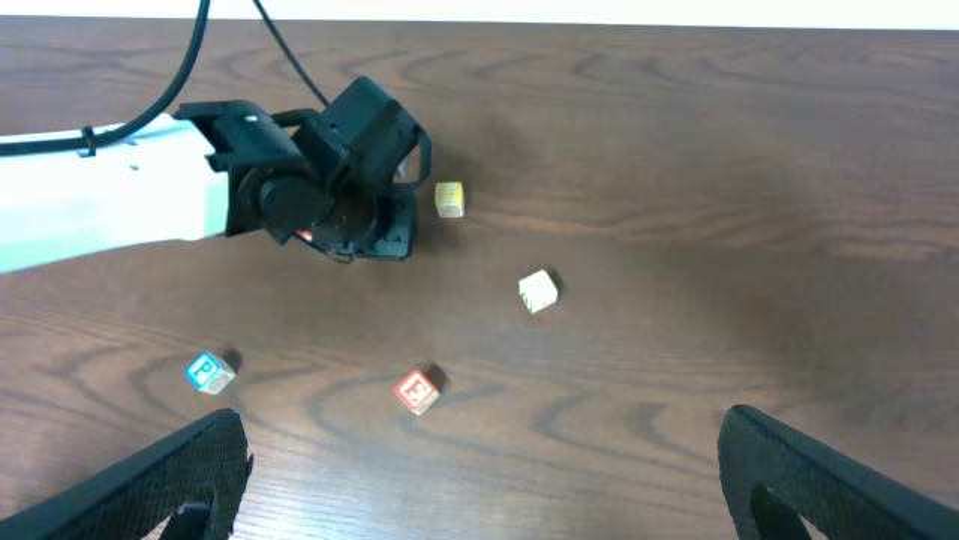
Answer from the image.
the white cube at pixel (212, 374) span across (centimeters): 3.8
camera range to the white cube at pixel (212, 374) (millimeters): 499
